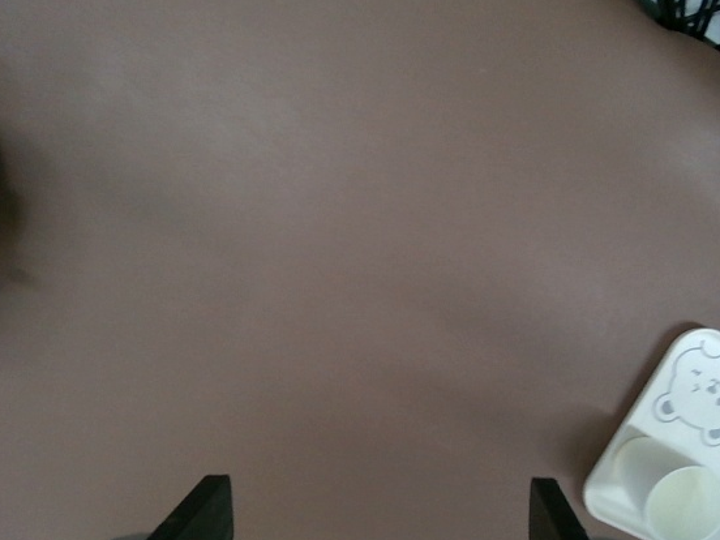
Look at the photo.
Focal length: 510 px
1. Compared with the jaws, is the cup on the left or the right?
Right.
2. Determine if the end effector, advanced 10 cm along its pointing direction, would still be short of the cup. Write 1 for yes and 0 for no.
1
